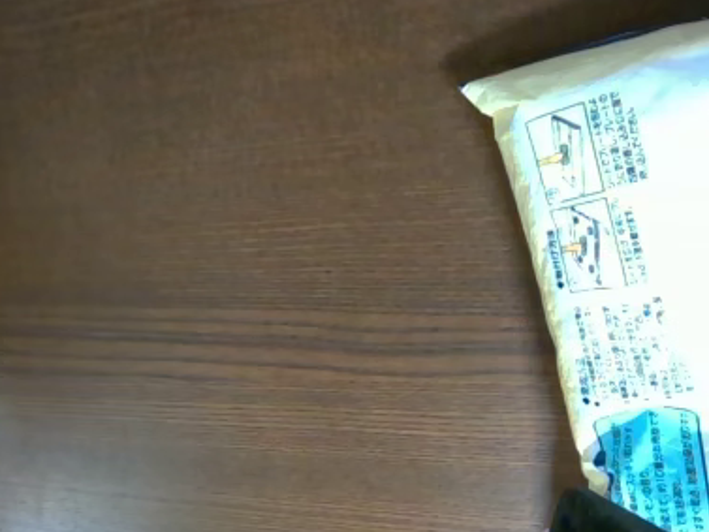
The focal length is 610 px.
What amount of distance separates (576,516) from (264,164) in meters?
0.219

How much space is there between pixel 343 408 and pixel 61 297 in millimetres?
159

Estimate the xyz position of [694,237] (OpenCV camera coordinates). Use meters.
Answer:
(0.111, -0.009, 0.225)

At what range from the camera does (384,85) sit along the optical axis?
271mm

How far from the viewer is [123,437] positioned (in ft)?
1.010

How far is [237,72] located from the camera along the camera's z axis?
279mm

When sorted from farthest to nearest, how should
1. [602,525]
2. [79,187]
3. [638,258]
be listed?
1. [79,187]
2. [638,258]
3. [602,525]

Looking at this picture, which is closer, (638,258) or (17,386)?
(638,258)

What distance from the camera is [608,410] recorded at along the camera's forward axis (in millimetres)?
240

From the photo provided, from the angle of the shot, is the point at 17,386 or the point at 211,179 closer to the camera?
the point at 211,179

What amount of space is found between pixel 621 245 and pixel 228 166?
165mm

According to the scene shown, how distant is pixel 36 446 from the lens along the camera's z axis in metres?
0.317

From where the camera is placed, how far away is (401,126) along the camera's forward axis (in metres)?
0.271

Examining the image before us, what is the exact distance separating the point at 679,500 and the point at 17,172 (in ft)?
1.074

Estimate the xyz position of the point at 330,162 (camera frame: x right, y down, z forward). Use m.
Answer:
(-0.012, -0.046, 0.277)

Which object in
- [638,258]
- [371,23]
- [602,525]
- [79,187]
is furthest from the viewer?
[79,187]

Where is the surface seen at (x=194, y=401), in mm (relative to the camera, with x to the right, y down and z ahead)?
(-81, 69, 299)

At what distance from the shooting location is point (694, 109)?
21.9cm

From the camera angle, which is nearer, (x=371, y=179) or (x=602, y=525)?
(x=602, y=525)

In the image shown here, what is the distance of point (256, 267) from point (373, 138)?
0.079 meters

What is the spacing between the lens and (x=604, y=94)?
230 mm

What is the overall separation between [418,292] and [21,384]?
8.78 inches

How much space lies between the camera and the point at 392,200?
275mm
